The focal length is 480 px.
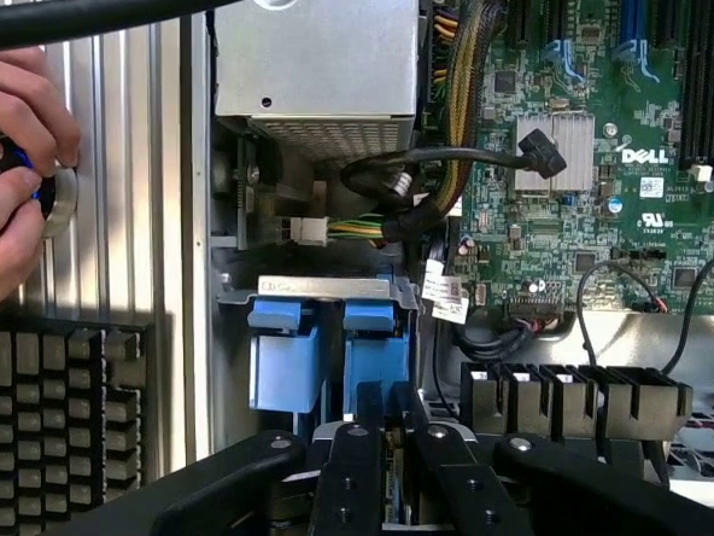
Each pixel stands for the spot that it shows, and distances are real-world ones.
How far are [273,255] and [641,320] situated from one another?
0.788 feet

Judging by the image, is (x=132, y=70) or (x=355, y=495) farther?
(x=132, y=70)

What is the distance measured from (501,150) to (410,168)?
0.180 ft

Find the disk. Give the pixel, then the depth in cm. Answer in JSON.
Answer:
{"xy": [374, 356], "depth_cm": 16.2}

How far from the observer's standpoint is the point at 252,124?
0.515ft

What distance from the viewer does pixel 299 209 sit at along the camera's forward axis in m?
0.233

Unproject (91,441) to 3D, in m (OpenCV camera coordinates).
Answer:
(-0.170, 0.111, 0.298)

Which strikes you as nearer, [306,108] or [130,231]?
[306,108]

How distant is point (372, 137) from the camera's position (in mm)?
174

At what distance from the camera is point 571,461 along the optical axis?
0.097 m

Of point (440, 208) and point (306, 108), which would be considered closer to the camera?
point (306, 108)

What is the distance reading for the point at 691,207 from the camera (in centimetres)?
28.2

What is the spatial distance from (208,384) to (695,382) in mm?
308

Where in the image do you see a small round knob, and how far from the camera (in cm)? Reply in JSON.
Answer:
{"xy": [62, 201], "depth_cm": 31.6}

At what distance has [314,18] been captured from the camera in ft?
0.462

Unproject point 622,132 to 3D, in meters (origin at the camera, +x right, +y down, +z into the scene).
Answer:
(0.157, -0.080, 0.280)

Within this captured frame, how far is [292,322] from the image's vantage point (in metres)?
0.158

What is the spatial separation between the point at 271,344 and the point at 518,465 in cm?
9.0

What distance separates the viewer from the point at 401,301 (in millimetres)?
163
